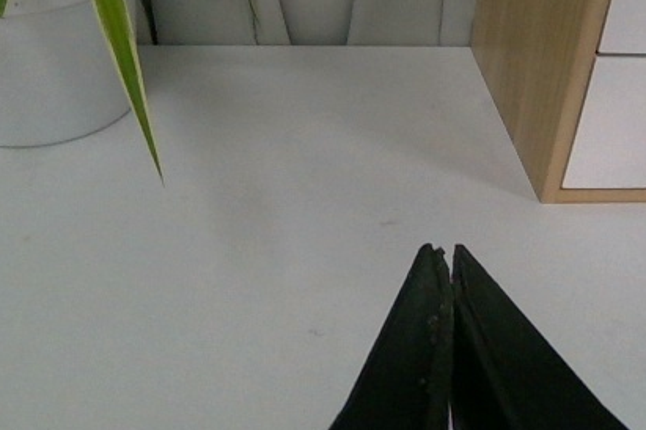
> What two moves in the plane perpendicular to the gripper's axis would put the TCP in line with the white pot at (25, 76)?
left by 25.0 centimetres, down by 10.6 centimetres
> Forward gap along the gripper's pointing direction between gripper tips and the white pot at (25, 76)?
31.9 centimetres
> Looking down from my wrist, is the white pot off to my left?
yes
